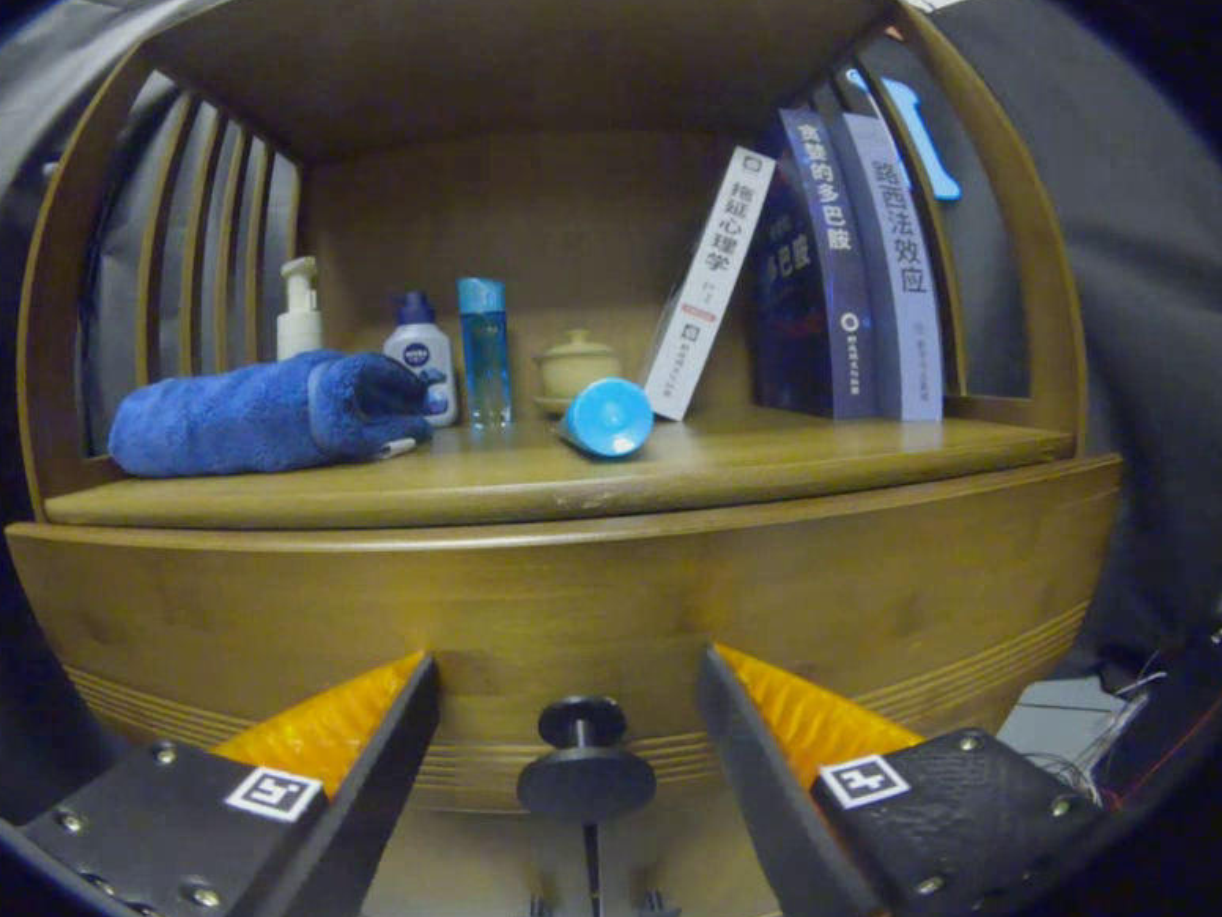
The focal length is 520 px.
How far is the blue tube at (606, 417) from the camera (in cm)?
20.2
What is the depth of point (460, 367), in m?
0.486
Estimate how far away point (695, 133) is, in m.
0.462
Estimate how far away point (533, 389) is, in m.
0.502
